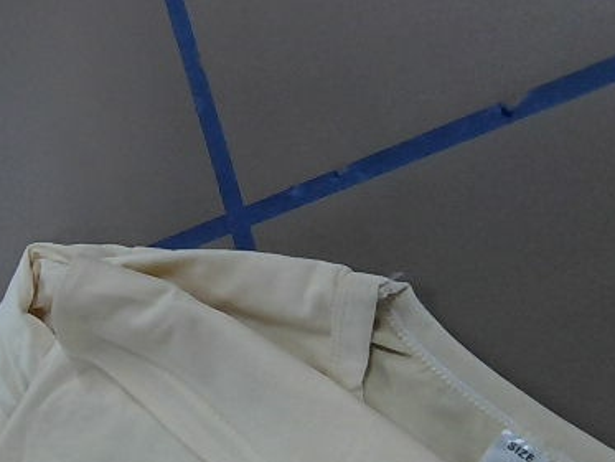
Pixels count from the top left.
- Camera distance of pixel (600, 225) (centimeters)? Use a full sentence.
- The distance from the camera to pixel (600, 225) is 29.8 cm.
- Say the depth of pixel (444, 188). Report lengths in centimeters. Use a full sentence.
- From the lens, pixel (444, 188) is about 32.0 cm away.
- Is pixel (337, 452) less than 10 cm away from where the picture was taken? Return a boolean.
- False
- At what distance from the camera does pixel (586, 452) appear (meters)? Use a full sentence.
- Relative to the camera, pixel (586, 452) sits at a depth of 0.289 m.
